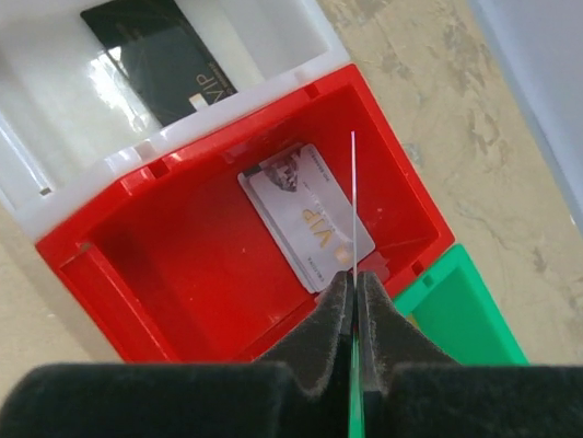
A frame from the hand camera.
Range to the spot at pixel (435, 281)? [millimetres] About 258 millimeters
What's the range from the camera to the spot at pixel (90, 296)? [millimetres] About 235 millimeters
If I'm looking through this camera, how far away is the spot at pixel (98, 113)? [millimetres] About 286 millimeters
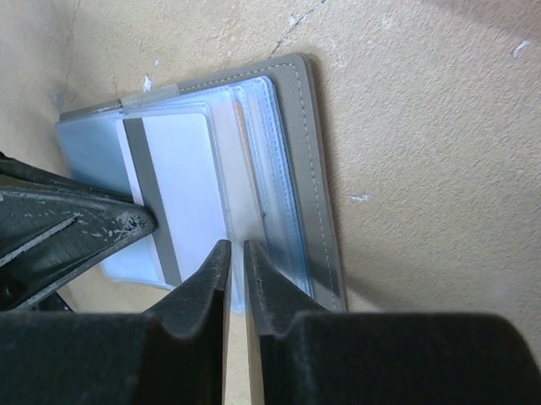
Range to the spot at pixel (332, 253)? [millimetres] About 137 millimeters
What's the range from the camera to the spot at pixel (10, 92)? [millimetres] About 246 millimeters
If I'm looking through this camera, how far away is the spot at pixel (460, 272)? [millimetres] About 120 millimeters
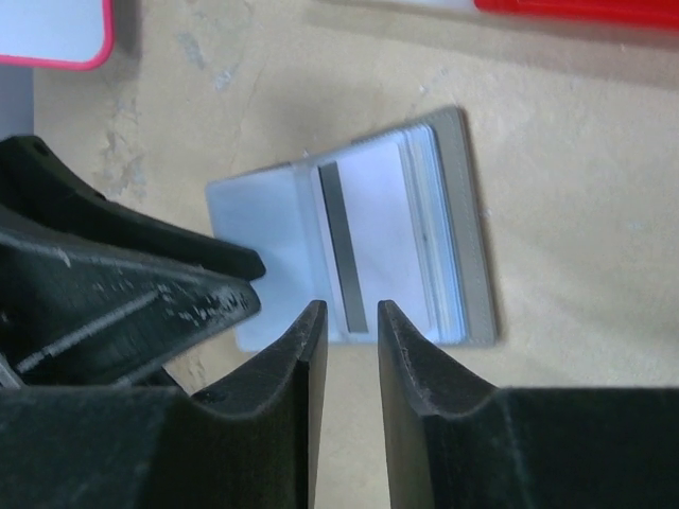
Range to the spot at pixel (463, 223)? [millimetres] About 195 millimeters
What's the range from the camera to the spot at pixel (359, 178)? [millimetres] About 215 millimeters
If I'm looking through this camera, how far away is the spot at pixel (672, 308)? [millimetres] About 151 millimeters
